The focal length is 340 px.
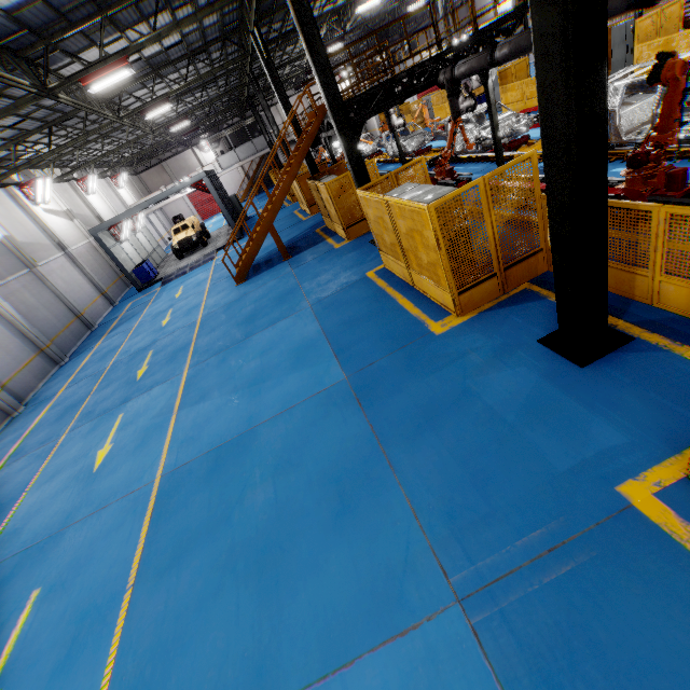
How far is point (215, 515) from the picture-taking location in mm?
5270

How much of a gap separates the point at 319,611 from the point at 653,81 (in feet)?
32.2

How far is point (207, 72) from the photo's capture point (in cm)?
1755

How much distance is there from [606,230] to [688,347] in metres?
1.88

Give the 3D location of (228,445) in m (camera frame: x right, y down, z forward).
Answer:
(-2.20, 1.89, 6.48)

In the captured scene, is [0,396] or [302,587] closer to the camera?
[302,587]

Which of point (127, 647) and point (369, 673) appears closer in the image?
point (369, 673)

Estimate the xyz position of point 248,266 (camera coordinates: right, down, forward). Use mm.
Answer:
(-4125, -3342, 14750)

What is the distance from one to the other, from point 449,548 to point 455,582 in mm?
320

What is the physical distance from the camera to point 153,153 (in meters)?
42.4

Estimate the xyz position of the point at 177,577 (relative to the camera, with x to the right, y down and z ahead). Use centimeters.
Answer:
(-228, 315, 468)

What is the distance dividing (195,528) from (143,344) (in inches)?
417

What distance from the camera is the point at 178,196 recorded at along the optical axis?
35.5m

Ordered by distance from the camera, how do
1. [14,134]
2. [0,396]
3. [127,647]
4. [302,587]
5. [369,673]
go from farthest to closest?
[14,134] → [0,396] → [127,647] → [302,587] → [369,673]

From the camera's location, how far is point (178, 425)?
7.79 meters

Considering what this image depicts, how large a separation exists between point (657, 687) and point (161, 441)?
26.4ft

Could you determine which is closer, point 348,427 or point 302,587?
point 302,587

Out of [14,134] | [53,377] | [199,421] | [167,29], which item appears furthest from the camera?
[14,134]

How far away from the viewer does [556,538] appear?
332cm

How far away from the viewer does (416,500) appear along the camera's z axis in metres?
4.18

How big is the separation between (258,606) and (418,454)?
2604mm

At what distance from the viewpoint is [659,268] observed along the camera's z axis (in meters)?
4.68

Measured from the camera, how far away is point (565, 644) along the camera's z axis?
276cm
